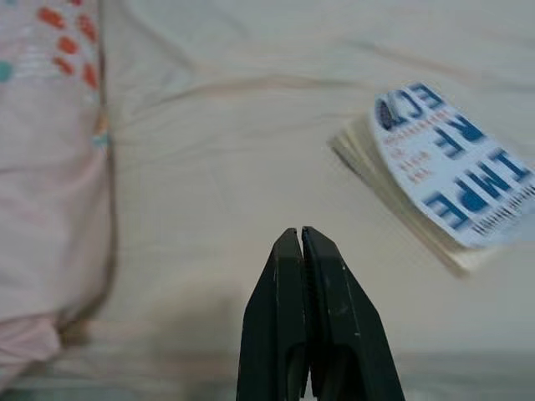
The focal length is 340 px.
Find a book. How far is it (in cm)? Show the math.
Pixel: (442, 180)
Opposite edges: (374, 101), (511, 237)
Span in pixels = sqrt((511 - 374)**2 + (237 - 101)**2) = 193 px
Real span ~ 18.0 cm
Depth = focal length * real span / span in pixels = 340 * 18.0 / 193 = 31.7 cm
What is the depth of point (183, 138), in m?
0.425
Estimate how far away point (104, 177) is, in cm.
34.1
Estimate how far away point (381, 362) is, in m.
0.063
